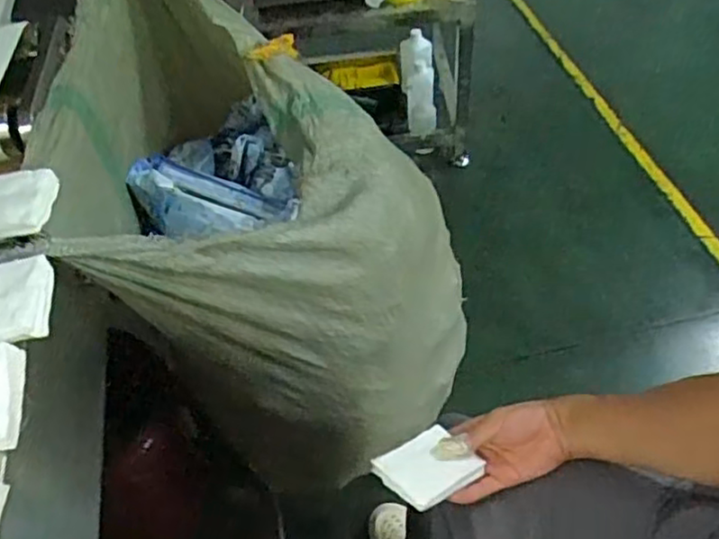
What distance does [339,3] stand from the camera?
4.928 feet

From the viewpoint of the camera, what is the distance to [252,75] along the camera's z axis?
0.977m

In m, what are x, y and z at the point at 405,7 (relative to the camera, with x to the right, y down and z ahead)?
(0.106, -0.609, 1.560)

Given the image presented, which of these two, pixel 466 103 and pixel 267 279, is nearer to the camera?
pixel 267 279

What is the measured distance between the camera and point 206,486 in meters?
1.146

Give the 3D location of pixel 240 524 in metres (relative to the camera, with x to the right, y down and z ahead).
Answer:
(-0.211, 0.451, 1.174)

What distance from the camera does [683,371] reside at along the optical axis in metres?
1.448

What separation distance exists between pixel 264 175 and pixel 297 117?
0.111 m

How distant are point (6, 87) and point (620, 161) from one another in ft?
5.346

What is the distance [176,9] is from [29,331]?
28.08 inches

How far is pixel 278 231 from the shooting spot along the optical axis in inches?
27.47

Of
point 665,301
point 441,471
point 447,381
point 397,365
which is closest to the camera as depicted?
point 441,471

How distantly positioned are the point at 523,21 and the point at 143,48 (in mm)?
1335

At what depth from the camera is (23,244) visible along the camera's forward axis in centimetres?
54.1

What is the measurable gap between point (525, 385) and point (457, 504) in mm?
836

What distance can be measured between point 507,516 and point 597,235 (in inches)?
45.85

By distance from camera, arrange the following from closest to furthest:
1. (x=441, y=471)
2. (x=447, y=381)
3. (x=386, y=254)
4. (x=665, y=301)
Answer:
(x=441, y=471) → (x=386, y=254) → (x=447, y=381) → (x=665, y=301)

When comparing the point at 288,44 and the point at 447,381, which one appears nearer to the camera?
the point at 288,44

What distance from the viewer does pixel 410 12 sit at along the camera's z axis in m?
1.564

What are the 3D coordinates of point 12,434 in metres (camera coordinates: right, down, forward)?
(-0.217, 0.103, 0.415)

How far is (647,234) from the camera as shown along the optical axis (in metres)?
1.654

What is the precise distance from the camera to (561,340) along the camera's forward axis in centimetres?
150.9

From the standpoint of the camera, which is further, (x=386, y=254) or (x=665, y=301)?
(x=665, y=301)
